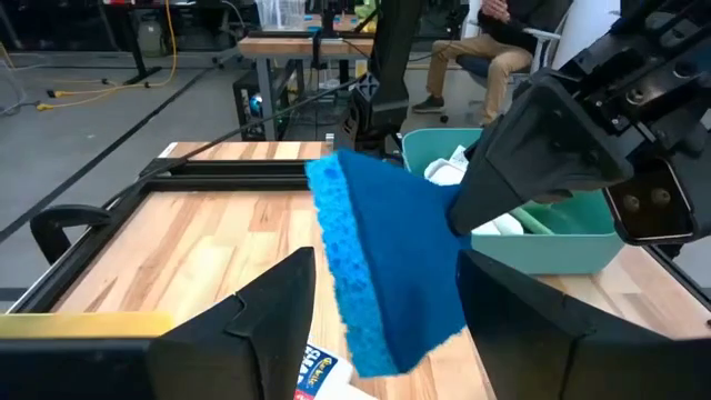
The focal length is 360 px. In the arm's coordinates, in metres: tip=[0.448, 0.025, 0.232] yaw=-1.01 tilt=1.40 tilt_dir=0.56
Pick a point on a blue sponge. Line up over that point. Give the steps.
Blue sponge: at (393, 246)
Going straight down, the gripper lands at: (391, 266)
Gap right in the image: about 0.001 m
Gap up in the image: about 0.006 m
Image right, in the arm's axes = (cos(yaw), sin(yaw)) = (cos(-1.01), sin(-1.01)) = (0.532, -0.847)
Image up, in the arm's axes = (-sin(yaw), cos(yaw)) = (0.847, 0.532)
Move = gap right * image right + gap up * image up = 0.001 * (0.532, -0.847) + 0.006 * (0.847, 0.532) = (0.006, 0.002) m
Target = tip + move = (0.448, 0.025) + (0.006, 0.002) = (0.454, 0.027) m
Distance to move = sqrt(0.006^2 + 0.002^2) = 0.006 m
Lined up to begin with (within 0.02 m)? 0.006 < 0.02, so yes
